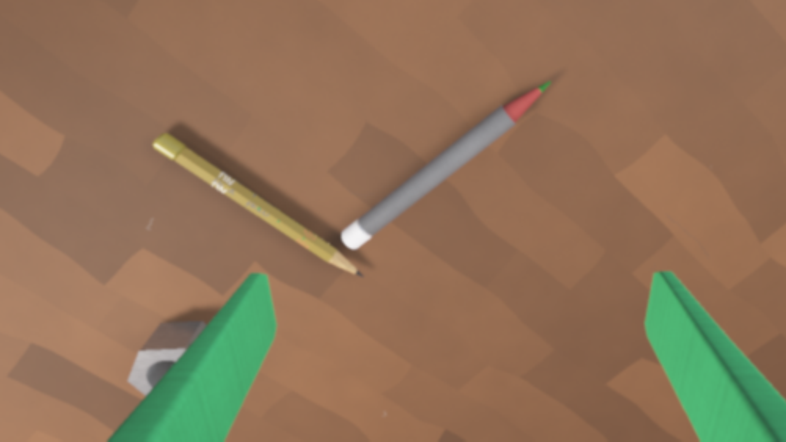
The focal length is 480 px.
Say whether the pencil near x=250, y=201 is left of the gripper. Yes.
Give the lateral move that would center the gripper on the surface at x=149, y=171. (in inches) Left 4.7 inches.
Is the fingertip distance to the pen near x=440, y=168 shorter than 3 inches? No.
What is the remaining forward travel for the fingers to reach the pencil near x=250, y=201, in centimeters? Roughly 8.9 centimeters.
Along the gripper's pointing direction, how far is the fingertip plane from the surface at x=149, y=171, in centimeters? Roughly 9.4 centimeters.
